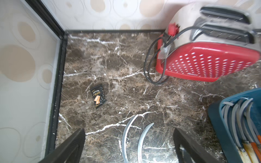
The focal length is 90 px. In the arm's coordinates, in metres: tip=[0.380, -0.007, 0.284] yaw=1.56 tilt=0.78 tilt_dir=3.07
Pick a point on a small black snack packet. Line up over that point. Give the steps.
Small black snack packet: pixel (98, 97)
Going straight down, the gripper lands at: (125, 118)
Error right in the picture ≈ -0.106 m
Error up in the picture ≈ 0.073 m
Picture right, in the arm's axes = (cos(yaw), sin(yaw)) = (cos(1.56), sin(1.56)) = (0.011, 1.000)
Picture up, in the arm's axes = (-sin(yaw), cos(yaw)) = (-1.000, 0.011)
Move = error right × picture right + error up × picture up = -0.106 × (0.011, 1.000) + 0.073 × (-1.000, 0.011) = (-0.074, -0.105) m
Target = tip + move = (0.380, -0.007) + (-0.074, -0.105) = (0.306, -0.112) m
Length of the move = √((-0.074)² + (-0.105)²) = 0.128 m
Lined up already (within 0.02 m)? 0.128 ≥ 0.02, so no
